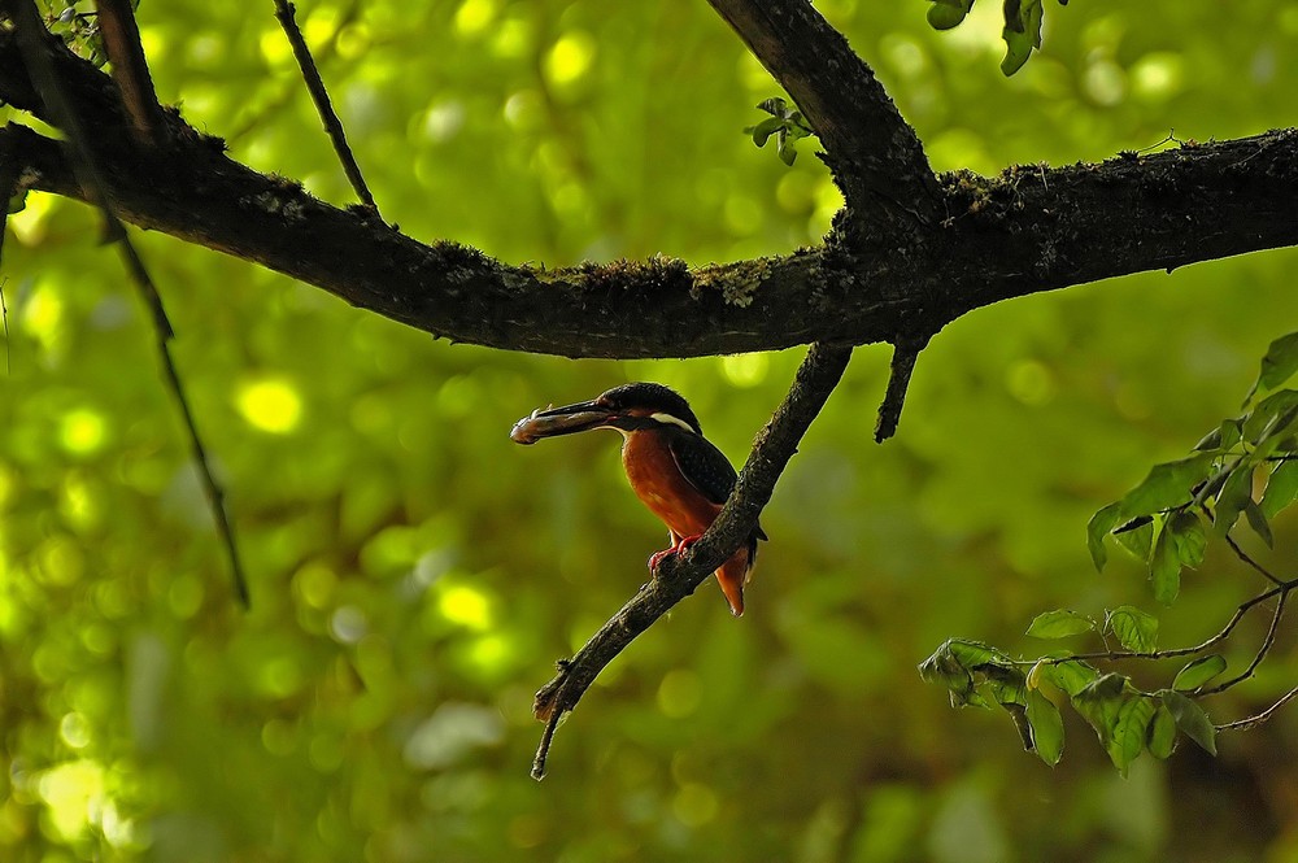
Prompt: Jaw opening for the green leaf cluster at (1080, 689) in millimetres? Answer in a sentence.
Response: The width across the green leaf cluster at (1080, 689) works out to 60 mm.

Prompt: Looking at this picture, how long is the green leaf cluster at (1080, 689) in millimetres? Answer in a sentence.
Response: Lengthwise, the green leaf cluster at (1080, 689) comes in at around 121 mm.

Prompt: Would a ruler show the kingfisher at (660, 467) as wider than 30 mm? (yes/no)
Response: yes

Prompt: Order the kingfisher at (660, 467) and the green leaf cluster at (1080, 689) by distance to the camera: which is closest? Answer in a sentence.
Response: The nearer to the camera, of the kingfisher at (660, 467) and the green leaf cluster at (1080, 689), is the green leaf cluster.

